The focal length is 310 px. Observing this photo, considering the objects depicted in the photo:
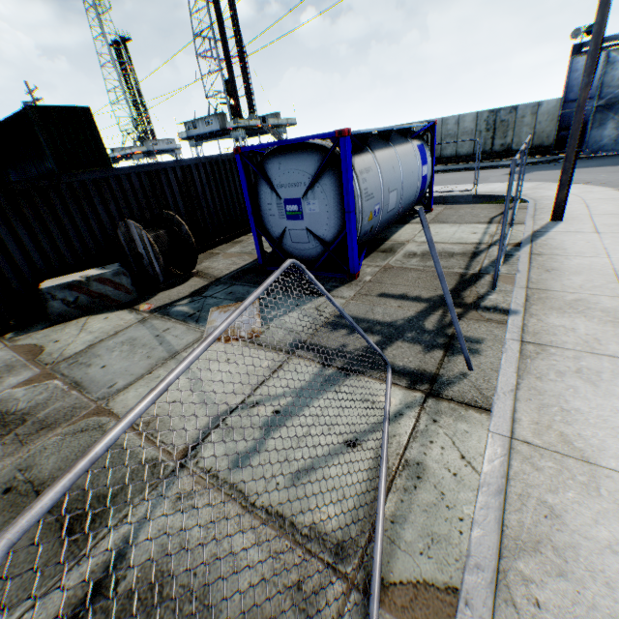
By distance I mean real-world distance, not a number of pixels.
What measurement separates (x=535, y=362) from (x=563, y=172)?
7.22 m

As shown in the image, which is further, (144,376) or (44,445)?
(144,376)

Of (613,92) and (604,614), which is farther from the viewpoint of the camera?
(613,92)

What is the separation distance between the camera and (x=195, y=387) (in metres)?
4.44

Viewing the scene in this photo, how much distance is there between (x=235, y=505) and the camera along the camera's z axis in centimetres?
286

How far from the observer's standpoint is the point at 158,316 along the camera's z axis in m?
6.75

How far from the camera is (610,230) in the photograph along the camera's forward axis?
7.64m

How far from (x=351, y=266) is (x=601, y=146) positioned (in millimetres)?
24357

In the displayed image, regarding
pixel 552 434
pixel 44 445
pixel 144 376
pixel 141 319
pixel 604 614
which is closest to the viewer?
pixel 604 614

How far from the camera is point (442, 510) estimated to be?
259 centimetres

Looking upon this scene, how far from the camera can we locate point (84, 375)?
16.7ft

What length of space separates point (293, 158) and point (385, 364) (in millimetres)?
4933

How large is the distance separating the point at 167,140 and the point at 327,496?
76.3 m

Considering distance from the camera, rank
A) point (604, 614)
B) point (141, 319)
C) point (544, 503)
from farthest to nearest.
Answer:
1. point (141, 319)
2. point (544, 503)
3. point (604, 614)

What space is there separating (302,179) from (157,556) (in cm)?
652

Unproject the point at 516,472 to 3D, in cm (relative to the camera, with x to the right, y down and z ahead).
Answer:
(186, 146, 278)

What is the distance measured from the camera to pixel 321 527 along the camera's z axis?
2592 mm

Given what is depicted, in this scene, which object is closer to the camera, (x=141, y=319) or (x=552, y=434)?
(x=552, y=434)

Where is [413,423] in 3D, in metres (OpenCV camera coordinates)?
(1.14, 1.25, 3.39)

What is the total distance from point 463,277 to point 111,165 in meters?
18.3

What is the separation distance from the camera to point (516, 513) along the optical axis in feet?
8.18

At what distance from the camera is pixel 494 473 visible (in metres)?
2.79

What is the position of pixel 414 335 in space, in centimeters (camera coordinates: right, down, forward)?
(164, 40, 485)
